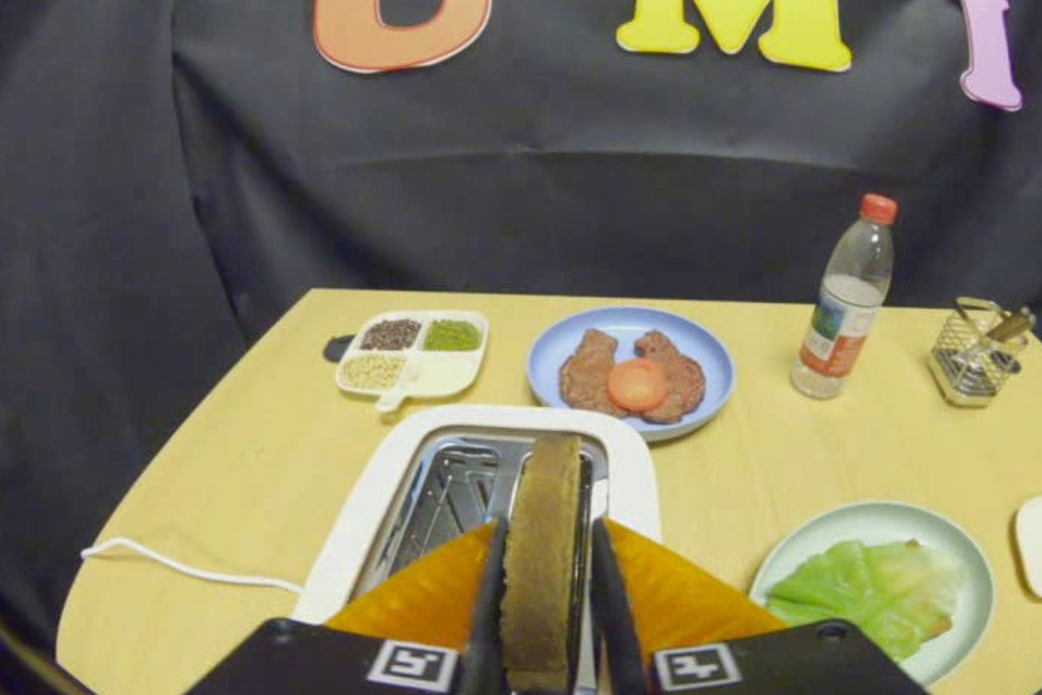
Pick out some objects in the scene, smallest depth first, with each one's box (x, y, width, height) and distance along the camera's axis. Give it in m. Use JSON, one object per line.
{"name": "clear plastic bottle", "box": [791, 195, 106, 204], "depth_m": 0.379}
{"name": "red tomato slice", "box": [607, 358, 61, 55], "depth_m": 0.447}
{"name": "brown meat patty", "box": [635, 330, 70, 95], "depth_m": 0.463}
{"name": "brown meat patty", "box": [560, 328, 66, 89], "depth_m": 0.472}
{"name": "white divided tray", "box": [334, 310, 154, 88], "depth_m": 0.479}
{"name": "blue plate", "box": [525, 306, 210, 137], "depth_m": 0.556}

